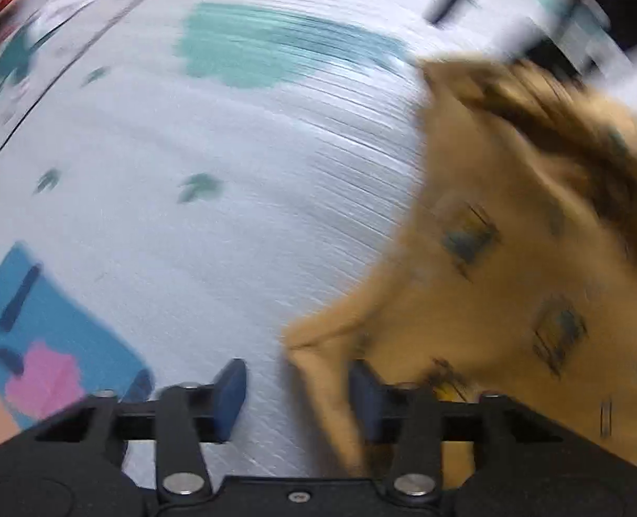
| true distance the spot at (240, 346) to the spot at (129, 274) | 8 cm |
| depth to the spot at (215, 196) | 21 cm |
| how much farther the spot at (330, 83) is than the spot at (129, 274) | 3 cm |
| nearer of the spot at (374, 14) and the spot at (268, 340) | The spot at (268, 340) |
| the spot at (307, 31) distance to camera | 26 cm |
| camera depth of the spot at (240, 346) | 18 cm |
